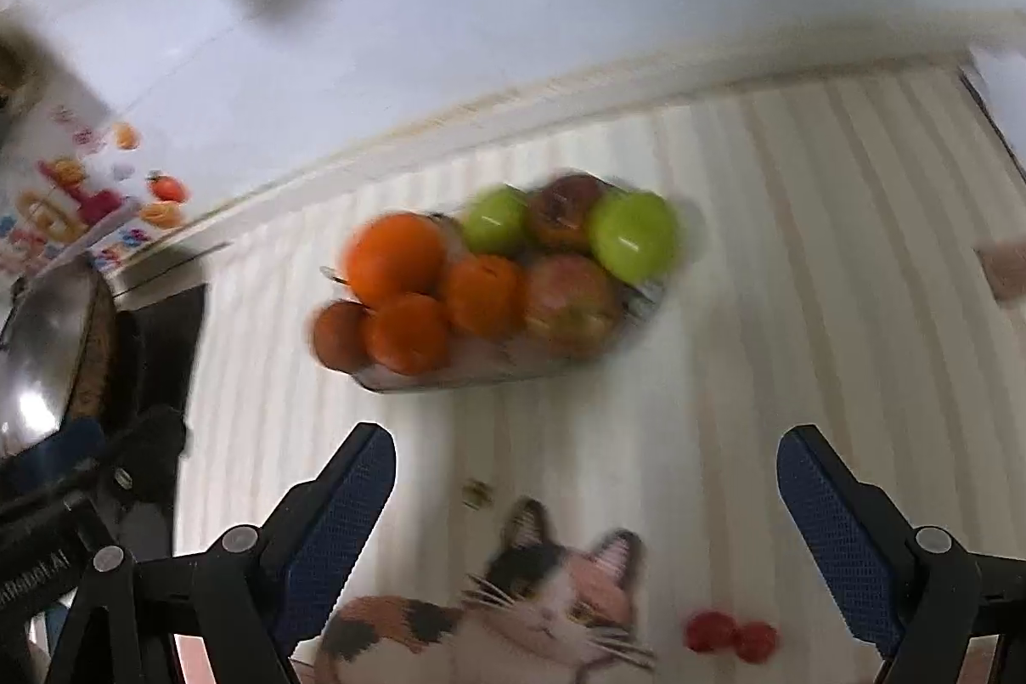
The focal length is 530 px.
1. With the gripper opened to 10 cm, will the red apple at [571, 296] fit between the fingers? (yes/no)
yes
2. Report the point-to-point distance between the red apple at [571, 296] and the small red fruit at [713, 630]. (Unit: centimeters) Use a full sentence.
The Euclidean distance from the red apple at [571, 296] to the small red fruit at [713, 630] measures 21.8 cm.
